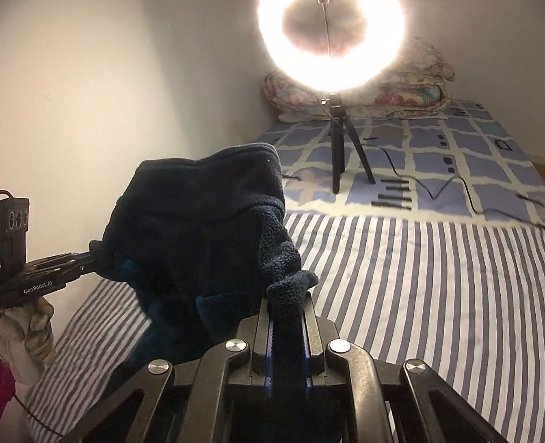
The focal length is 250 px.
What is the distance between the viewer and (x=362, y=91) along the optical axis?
0.77 metres

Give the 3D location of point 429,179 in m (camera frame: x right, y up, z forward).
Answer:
(0.339, 0.094, 0.456)

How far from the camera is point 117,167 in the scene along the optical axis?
0.51 metres

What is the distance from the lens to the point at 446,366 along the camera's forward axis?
0.19m

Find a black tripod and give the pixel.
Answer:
(337, 153)

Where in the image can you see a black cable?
[466, 189]

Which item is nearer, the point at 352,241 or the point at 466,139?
the point at 352,241

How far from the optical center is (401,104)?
733 millimetres

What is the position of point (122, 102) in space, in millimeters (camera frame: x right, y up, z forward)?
(-364, 291, 471)

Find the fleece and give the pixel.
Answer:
(199, 226)

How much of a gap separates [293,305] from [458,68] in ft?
4.63

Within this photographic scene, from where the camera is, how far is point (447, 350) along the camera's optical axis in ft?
0.66

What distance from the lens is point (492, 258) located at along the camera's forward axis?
25.6cm

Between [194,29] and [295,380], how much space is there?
2.731 feet

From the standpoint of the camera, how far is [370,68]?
1.159 ft

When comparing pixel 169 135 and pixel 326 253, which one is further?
pixel 169 135

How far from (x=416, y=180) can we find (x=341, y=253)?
0.26m

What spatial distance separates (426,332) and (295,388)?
0.722 ft

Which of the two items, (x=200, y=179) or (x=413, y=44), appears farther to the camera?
(x=413, y=44)

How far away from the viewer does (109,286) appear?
440 mm
